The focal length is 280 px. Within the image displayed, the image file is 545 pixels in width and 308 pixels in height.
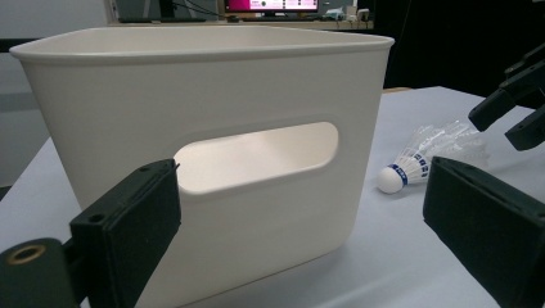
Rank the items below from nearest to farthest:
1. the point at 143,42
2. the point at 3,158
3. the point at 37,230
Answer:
1. the point at 37,230
2. the point at 143,42
3. the point at 3,158

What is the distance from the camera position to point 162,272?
0.148m

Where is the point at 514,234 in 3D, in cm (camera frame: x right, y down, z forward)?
(5.3, 1.8, 6.1)

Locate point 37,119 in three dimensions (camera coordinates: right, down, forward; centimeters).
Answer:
(-102.3, -14.9, 120.4)

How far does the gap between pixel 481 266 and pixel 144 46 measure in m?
0.347

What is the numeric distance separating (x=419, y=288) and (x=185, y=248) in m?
0.152

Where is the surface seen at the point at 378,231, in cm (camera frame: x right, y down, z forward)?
(8.8, 6.4, 23.0)

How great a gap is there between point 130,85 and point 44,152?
37.0 centimetres

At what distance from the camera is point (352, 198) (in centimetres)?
18.7

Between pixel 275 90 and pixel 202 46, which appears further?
pixel 202 46

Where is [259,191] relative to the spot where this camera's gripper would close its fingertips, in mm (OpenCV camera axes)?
(-17, 12, 33)

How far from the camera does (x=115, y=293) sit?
0.061 m

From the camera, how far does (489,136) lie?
408 mm

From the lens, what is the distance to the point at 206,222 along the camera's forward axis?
0.143m

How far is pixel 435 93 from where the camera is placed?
632 millimetres

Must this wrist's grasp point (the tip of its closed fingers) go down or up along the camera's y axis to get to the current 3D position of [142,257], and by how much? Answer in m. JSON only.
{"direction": "down", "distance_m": 0.019}

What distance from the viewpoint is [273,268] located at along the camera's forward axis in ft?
0.602

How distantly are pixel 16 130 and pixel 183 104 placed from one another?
4.962ft

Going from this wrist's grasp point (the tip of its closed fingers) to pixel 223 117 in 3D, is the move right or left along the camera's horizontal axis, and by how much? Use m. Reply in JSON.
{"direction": "left", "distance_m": 0.031}

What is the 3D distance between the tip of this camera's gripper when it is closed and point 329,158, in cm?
5.1

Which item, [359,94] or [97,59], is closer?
[97,59]

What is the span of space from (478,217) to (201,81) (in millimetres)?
100

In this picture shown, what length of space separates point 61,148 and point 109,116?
0.030 metres

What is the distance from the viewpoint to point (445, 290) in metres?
0.180

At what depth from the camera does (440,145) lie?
0.907 feet

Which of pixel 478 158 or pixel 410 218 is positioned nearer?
pixel 410 218

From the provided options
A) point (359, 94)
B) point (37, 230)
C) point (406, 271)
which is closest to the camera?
point (359, 94)
